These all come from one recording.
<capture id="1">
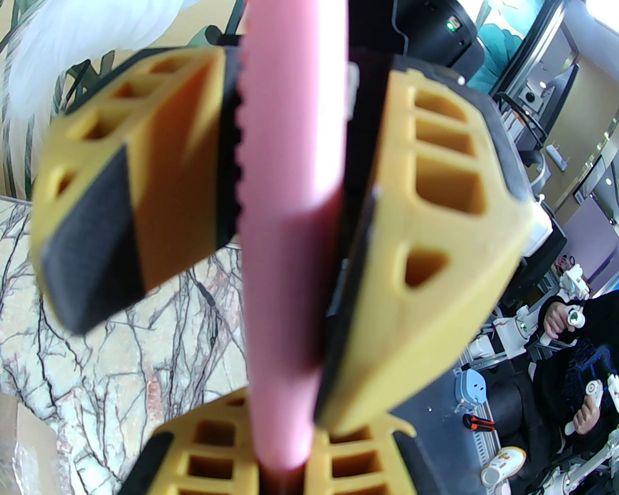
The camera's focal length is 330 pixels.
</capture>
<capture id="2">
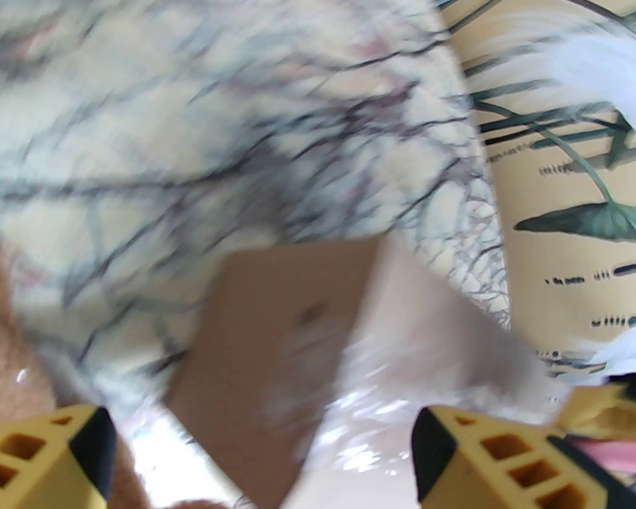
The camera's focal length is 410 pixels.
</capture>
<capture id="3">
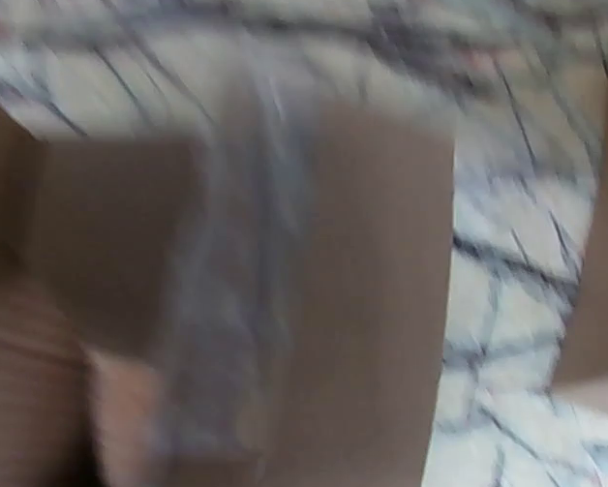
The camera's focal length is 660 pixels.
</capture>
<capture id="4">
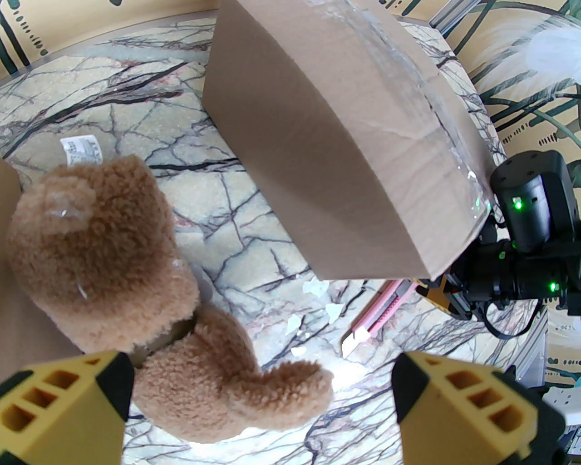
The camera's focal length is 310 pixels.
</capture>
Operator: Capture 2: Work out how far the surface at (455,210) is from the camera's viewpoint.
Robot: About 20.3 inches.
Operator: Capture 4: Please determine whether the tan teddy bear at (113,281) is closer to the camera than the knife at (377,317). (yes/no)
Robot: Yes.
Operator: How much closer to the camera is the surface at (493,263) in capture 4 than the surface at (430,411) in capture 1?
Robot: 13.4 inches.
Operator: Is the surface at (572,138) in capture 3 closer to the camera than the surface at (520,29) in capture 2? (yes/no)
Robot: Yes.
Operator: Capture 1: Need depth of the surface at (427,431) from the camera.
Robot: About 20.0 inches.
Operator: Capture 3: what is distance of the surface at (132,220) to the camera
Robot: About 7.0 inches.
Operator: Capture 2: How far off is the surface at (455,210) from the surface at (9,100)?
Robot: About 20.0 inches.
